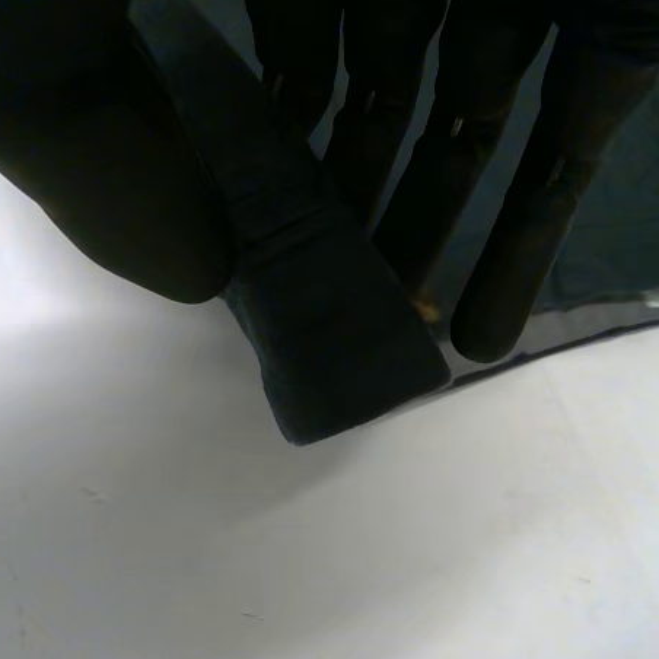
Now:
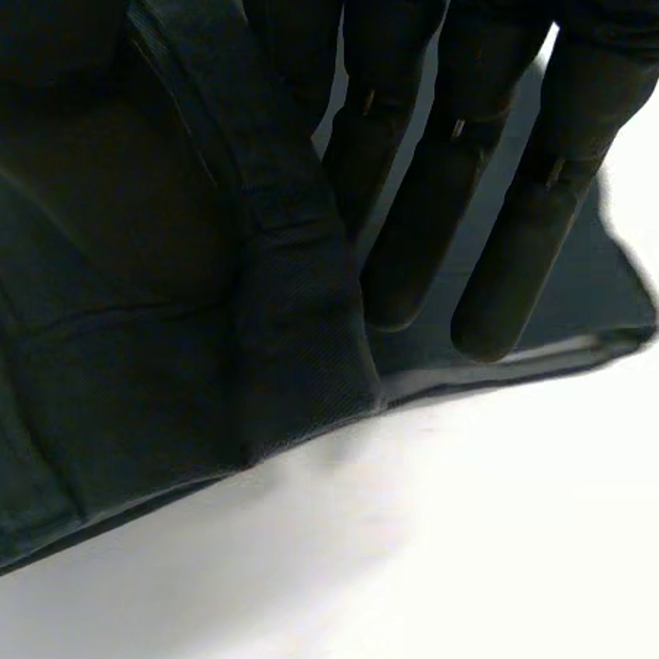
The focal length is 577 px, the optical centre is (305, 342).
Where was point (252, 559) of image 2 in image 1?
[426, 513]
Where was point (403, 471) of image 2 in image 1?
[542, 460]
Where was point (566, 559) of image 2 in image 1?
out of view
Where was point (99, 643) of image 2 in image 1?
[320, 559]
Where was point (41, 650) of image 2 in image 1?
[282, 558]
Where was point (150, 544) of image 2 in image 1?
[354, 492]
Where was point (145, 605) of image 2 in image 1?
[350, 537]
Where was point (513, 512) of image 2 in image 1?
[634, 506]
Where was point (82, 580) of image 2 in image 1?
[308, 512]
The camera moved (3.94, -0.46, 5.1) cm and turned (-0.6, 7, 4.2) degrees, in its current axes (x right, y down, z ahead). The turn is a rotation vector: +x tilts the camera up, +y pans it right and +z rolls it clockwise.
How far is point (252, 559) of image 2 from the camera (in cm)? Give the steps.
Same point in image 1: (426, 513)
Lens distortion: small
With the camera's turn undone = (426, 513) rotated by (0.6, -7, -4.2) degrees = (365, 497)
Parallax in x = 365 - 252 = 113 px
Pixels from centre = 365 - 305 = 60 px
Depth = (focal length * move right - pixels from centre * move ahead) / parallax = (577 * 3.94 - 60 * 5.1) / 113 = (2273.38 - 306) / 113 = 1967.38 / 113 = 17.4 cm
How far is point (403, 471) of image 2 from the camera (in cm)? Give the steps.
Same point in image 1: (542, 460)
Lens distortion: small
With the camera's turn undone = (542, 460) rotated by (0.6, -7, -4.2) degrees = (470, 435)
Parallax in x = 470 - 403 = 67 px
Pixels from centre = 470 - 305 = 165 px
Depth = (focal length * move right - pixels from centre * move ahead) / parallax = (577 * 3.94 - 165 * 5.1) / 67 = (2273.38 - 841.5) / 67 = 1431.88 / 67 = 21.4 cm
